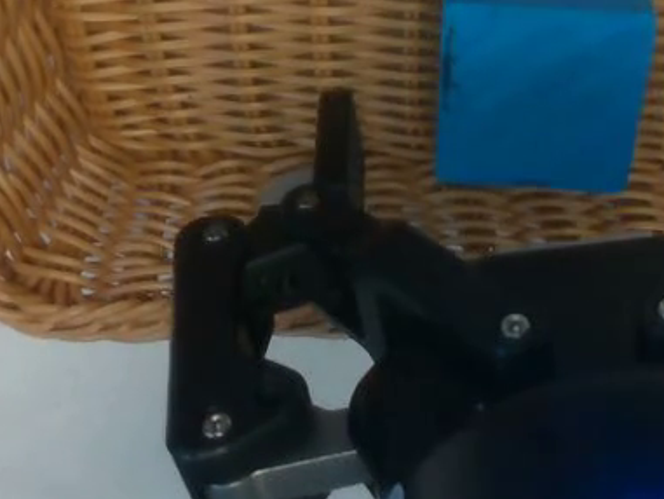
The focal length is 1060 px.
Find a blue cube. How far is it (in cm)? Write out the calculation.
Location: (548, 16)
Opposite edges: (441, 53), (649, 64)
Size in the image = sqrt((649 - 441)**2 + (64 - 53)**2) = 208 px
Physical size ~ 4.9 cm
Distance = focal length * physical size / size in the image = 1060 * 4.9 / 208 = 25.0 cm
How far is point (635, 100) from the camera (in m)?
0.255
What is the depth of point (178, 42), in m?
0.306
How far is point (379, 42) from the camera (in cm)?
30.5
